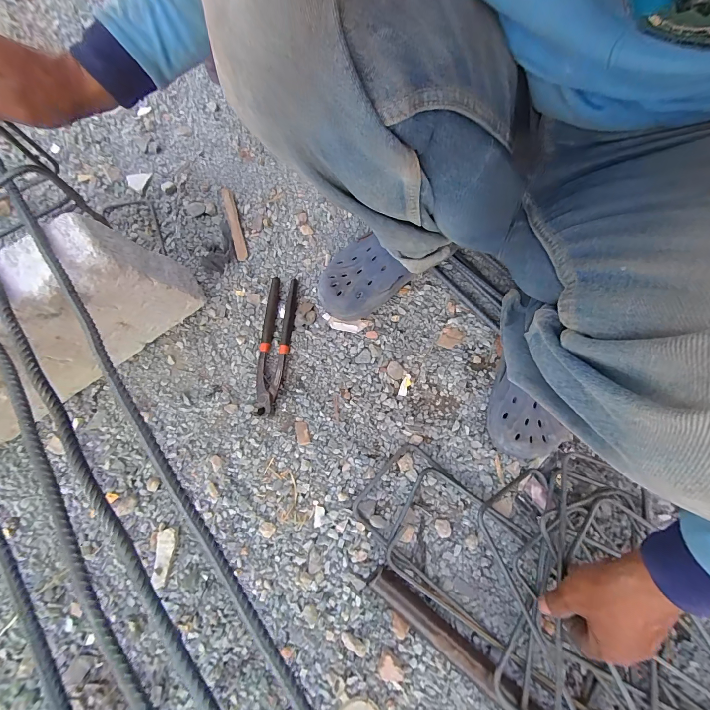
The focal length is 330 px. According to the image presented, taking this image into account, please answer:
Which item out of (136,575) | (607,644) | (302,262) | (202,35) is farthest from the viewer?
(302,262)

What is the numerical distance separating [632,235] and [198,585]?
0.56 meters

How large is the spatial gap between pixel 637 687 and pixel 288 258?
0.71m

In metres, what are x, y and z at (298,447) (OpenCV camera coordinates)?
(-0.082, 0.134, 0.483)

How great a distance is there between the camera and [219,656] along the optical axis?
41.7 cm

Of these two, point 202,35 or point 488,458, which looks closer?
point 202,35

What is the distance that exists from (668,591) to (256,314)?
54.1 centimetres

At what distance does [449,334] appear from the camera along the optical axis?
53.2 centimetres

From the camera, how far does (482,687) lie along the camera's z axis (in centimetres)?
38.8

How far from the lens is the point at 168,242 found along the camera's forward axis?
56.3cm

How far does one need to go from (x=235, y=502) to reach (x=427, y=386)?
32.1 centimetres

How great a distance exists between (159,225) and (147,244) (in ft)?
0.13

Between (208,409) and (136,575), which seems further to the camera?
(208,409)

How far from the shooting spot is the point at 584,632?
33.7 centimetres

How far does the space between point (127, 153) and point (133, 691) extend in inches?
30.68

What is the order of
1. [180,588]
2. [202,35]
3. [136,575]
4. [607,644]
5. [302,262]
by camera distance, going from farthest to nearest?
[302,262], [180,588], [202,35], [607,644], [136,575]

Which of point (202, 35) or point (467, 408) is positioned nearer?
point (202, 35)

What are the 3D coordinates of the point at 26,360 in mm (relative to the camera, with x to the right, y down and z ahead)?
(-289, 5, 292)

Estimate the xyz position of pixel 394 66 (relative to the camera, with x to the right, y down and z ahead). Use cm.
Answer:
(2.1, -15.2, 17.4)

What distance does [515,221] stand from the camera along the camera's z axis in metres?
0.34

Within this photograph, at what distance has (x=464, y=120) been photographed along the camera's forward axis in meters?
0.22

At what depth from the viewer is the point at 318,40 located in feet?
0.52

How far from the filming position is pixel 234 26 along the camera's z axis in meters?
0.17
